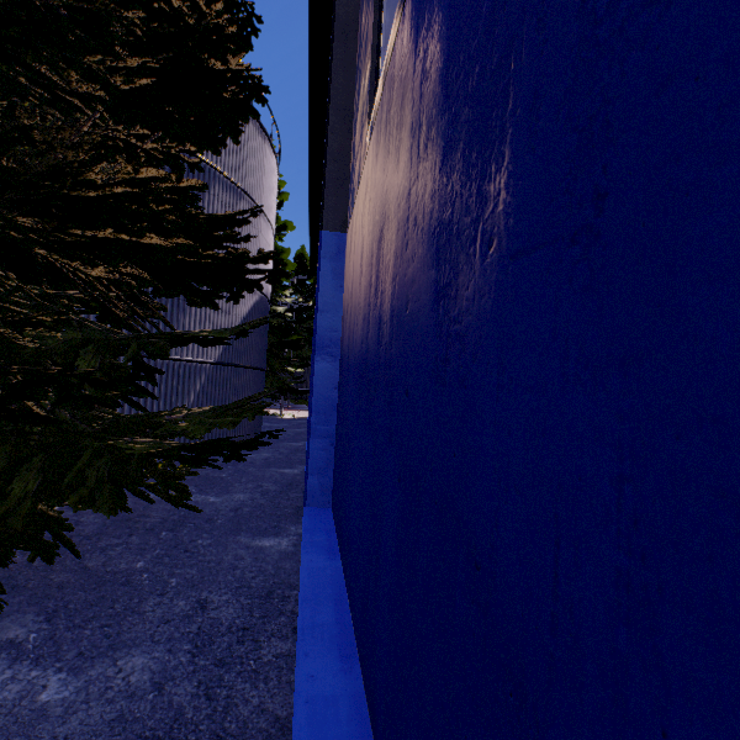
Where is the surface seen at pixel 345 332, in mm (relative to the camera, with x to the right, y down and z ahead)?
(-376, -592, 6252)

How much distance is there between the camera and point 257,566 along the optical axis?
4.79 m

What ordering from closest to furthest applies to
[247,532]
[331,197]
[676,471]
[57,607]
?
[676,471]
[57,607]
[247,532]
[331,197]

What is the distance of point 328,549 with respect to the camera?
5.28 metres

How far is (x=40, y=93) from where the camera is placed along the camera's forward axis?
336 cm

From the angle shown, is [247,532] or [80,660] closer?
[80,660]

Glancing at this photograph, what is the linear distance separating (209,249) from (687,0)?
6.00 metres

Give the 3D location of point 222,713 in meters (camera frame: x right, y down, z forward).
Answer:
(-0.99, 2.30, 2.65)

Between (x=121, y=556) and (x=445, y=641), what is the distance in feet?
16.4

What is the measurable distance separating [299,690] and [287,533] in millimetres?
3165

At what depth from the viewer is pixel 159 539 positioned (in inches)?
214

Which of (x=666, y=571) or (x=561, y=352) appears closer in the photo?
(x=666, y=571)

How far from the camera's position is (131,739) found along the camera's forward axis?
2.43 m

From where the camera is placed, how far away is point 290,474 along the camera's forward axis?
978 cm

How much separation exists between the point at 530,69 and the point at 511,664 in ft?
4.93

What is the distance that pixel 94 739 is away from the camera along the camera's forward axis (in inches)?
95.2

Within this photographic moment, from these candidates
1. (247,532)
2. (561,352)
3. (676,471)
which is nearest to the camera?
(676,471)

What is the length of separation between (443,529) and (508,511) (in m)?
0.52

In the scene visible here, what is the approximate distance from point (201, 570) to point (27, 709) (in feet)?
6.68

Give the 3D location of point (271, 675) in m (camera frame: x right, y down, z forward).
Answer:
(-0.75, 2.34, 3.02)

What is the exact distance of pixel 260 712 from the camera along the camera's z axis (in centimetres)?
267

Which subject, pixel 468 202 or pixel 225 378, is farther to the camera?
pixel 225 378

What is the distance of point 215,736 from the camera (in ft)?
8.11
